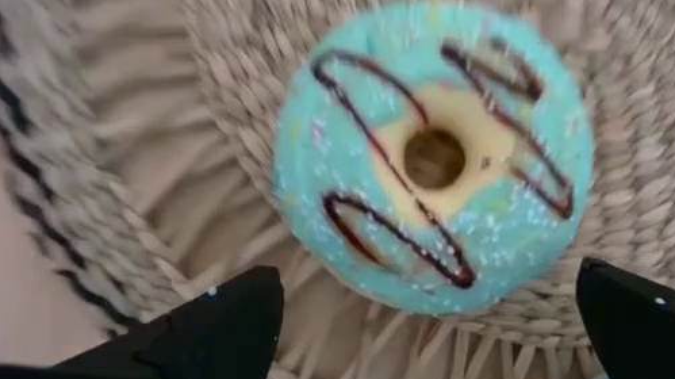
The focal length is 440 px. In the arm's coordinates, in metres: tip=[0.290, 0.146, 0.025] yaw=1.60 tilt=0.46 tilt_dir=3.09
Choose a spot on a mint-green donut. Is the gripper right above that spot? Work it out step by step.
Mint-green donut: at (432, 156)
Where the gripper would land: (432, 275)
Gap right in the image ≈ 0.000 m
Gap up in the image ≈ 0.029 m
Image right, in the arm's axes = (cos(yaw), sin(yaw)) = (cos(1.60), sin(1.60)) = (-0.029, 1.000)
Image up, in the arm's axes = (-sin(yaw), cos(yaw)) = (-1.000, -0.029)
Move = gap right × image right + gap up × image up = 0.000 × (-0.029, 1.000) + 0.029 × (-1.000, -0.029) = (-0.029, -0.001) m
New position = tip + move = (0.290, 0.146) + (-0.029, -0.001) = (0.261, 0.145) m
Distance to move = √((-0.029)² + (-0.001)²) = 0.029 m
Lined up (within 0.02 m)? 0.029 ≥ 0.02, so no
